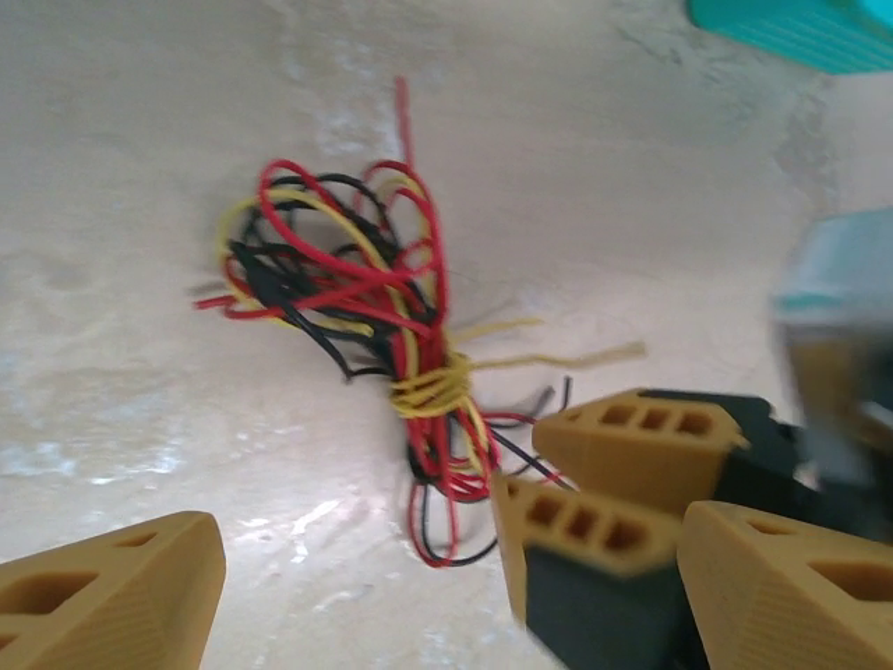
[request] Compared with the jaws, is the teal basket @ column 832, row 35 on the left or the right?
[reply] right
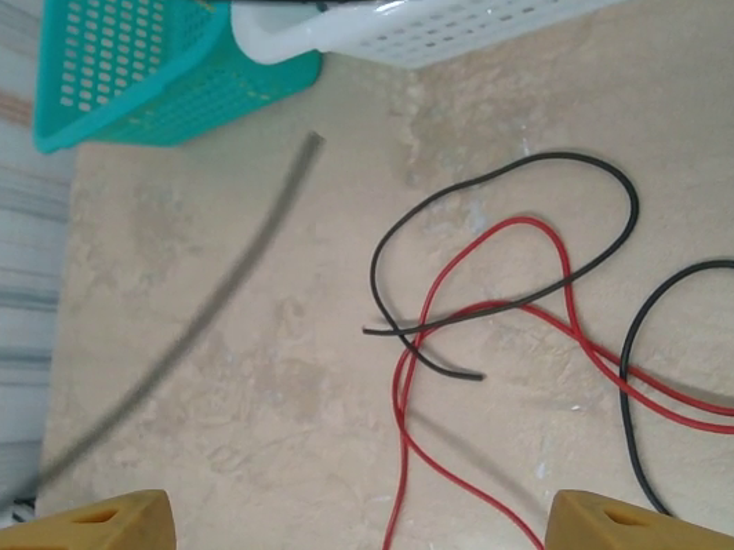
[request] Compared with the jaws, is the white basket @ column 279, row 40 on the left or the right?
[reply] left
